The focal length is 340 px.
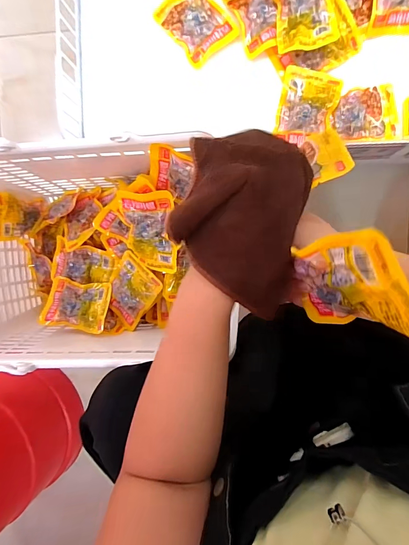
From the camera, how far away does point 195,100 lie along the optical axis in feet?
1.718

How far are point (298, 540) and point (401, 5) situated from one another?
0.622 meters

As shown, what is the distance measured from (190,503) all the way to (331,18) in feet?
1.976

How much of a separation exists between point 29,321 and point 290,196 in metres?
0.537

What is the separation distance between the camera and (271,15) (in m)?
0.475

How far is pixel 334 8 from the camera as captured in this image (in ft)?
1.523

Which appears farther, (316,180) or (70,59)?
(70,59)

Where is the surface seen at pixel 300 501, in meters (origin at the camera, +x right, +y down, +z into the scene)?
(0.063, 0.151, 0.222)

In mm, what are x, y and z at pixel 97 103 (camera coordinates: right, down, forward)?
(-170, -268, 532)

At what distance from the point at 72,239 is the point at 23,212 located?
0.117 m

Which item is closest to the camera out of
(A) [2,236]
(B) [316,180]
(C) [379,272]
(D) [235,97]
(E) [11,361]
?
(C) [379,272]

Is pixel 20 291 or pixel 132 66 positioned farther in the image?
pixel 20 291

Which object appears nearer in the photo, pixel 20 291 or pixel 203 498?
pixel 203 498

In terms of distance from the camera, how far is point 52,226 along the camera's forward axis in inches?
24.32

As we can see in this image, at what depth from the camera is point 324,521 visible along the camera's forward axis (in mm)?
203

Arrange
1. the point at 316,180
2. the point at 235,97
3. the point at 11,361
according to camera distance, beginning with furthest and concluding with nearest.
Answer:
the point at 235,97, the point at 11,361, the point at 316,180

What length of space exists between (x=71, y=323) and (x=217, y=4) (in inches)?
21.06

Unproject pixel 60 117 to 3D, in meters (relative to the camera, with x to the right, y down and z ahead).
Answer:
(-0.205, -0.222, 0.480)

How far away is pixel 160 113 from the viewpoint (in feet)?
1.749

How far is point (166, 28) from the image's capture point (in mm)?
509

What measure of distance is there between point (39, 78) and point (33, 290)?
40.9cm

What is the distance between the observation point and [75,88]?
1.689ft

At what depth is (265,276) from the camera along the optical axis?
0.240 metres
